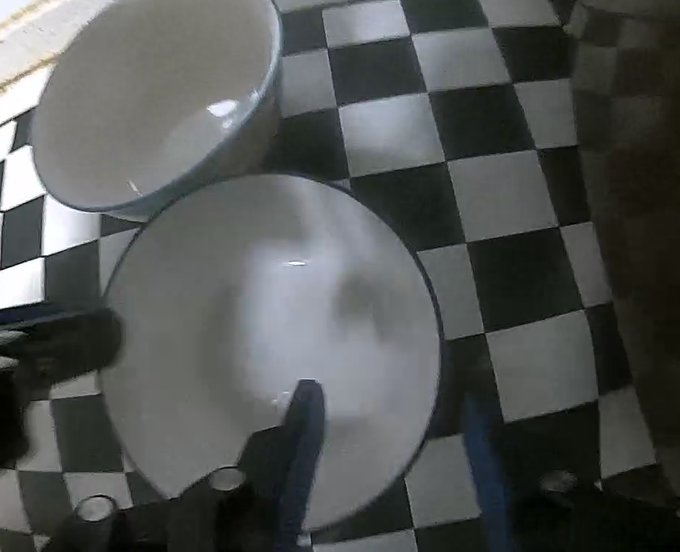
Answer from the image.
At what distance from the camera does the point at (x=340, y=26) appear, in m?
0.205 m
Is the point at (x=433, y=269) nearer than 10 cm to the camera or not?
No
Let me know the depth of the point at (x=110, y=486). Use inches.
6.9 in
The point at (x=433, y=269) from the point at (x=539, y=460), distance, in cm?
10.4 cm
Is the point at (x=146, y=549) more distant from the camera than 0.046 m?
Yes
